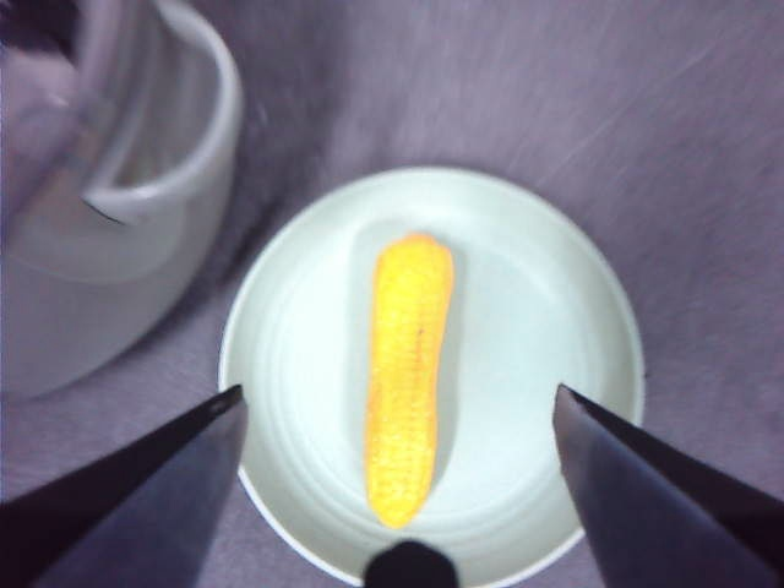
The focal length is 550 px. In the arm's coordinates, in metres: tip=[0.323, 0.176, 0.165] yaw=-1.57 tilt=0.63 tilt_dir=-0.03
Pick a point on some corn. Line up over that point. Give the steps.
Corn: pixel (412, 284)
Spot straight below the gripper: (394, 416)
Offset right in the image ≈ 0.007 m
Offset up in the image ≈ 0.059 m
Image right, in the arm's axes = (cos(yaw), sin(yaw)) = (cos(-1.57), sin(-1.57)) = (0.001, -1.000)
Image up, in the arm's axes = (-sin(yaw), cos(yaw)) = (1.000, 0.001)
Move = offset right · image right + offset up · image up = 0.007 · (0.001, -1.000) + 0.059 · (1.000, 0.001) = (0.059, -0.007) m
New position = tip + move = (0.323, 0.176) + (0.059, -0.007) = (0.382, 0.169) m
Length of the move = √(0.059² + (-0.007)²) = 0.059 m
Lined up before moving (within 0.02 m)? 0.059 ≥ 0.02, so no
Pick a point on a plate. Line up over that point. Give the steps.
Plate: pixel (540, 319)
Spot straight below the gripper: (394, 416)
Offset right in the image ≈ 0.075 m
Offset up in the image ≈ 0.051 m
Image right, in the arm's axes = (cos(yaw), sin(yaw)) = (cos(-1.57), sin(-1.57)) = (0.001, -1.000)
Image up, in the arm's axes = (-sin(yaw), cos(yaw)) = (1.000, 0.001)
Move = offset right · image right + offset up · image up = 0.075 · (0.001, -1.000) + 0.051 · (1.000, 0.001) = (0.051, -0.075) m
New position = tip + move = (0.323, 0.176) + (0.051, -0.075) = (0.374, 0.101) m
Length of the move = √(0.051² + (-0.075)²) = 0.091 m
Lined up before moving (within 0.02 m)? 0.091 ≥ 0.02, so no
